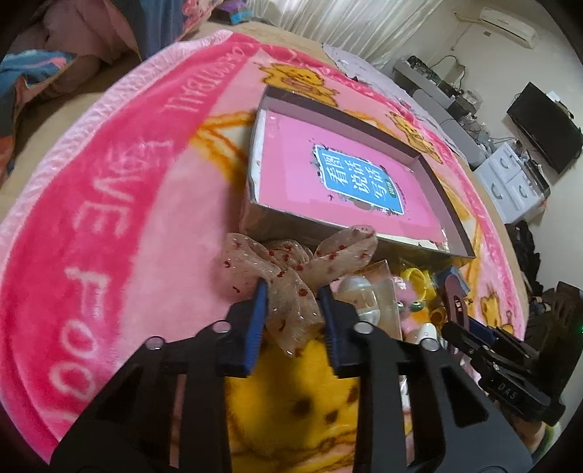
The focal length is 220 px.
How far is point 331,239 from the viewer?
0.470 ft

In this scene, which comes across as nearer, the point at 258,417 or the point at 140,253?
the point at 258,417

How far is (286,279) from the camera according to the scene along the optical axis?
0.118m

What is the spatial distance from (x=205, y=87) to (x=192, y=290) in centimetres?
29.6

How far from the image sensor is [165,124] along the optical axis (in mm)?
200

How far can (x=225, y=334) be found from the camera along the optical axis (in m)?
0.074

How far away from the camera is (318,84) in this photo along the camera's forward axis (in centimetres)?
44.9

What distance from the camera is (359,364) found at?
63 millimetres

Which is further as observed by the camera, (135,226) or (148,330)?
(135,226)

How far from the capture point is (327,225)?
146mm

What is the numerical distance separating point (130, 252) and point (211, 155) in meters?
0.120

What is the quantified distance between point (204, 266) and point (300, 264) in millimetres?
62

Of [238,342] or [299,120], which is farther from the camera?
[299,120]

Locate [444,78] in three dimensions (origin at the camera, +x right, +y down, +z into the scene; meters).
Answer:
(2.076, -2.080, 1.949)

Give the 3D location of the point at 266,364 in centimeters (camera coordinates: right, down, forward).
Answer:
(-1.4, 7.8, 11.5)

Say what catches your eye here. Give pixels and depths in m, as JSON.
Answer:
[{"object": "spotted bow", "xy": [291, 269], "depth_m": 0.124}]

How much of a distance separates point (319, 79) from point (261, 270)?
553 mm

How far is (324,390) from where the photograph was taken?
0.382 feet
